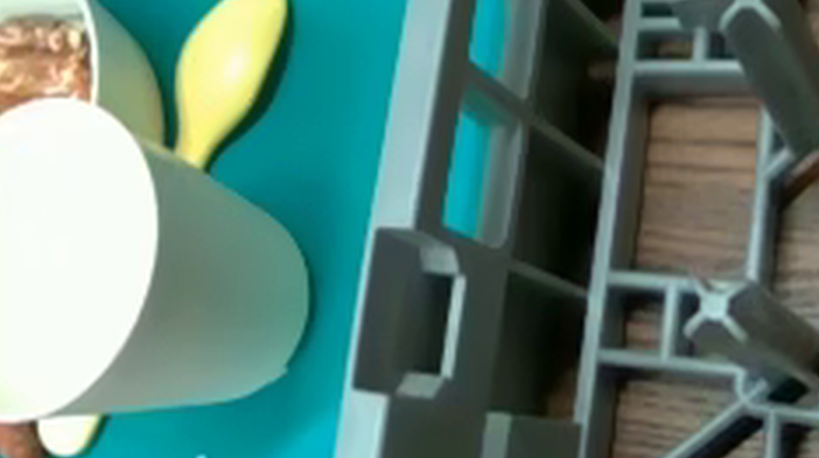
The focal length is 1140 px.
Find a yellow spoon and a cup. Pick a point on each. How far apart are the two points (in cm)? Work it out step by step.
Yellow spoon: pixel (236, 36), depth ~ 34.6 cm
Cup: pixel (113, 288), depth ~ 25.5 cm
Offset in the image plane ~ 7.2 cm
Depth offset = 34.6 - 25.5 = 9.1 cm
Total distance = sqrt(offset in the image plane**2 + depth offset**2) = sqrt(7.2**2 + 9.1**2) = 11.6 cm
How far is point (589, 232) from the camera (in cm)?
28.4
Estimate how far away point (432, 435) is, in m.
0.21
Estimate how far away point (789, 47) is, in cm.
19.8
